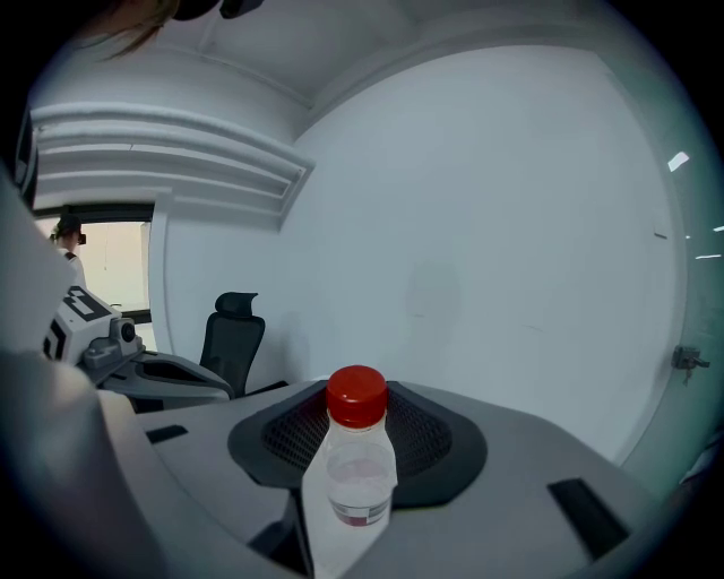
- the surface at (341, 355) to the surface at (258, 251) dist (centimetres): 109.6
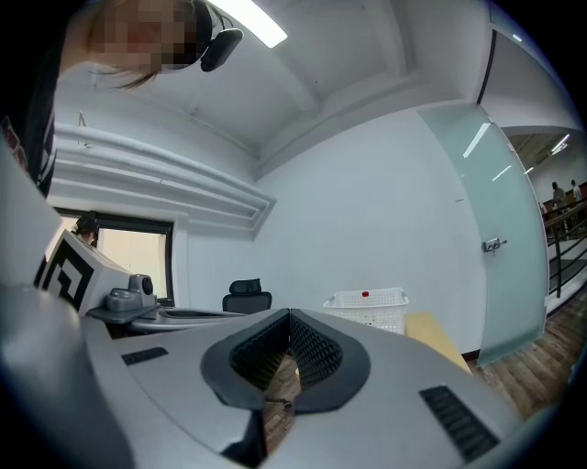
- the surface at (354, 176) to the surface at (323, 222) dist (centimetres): 55.5
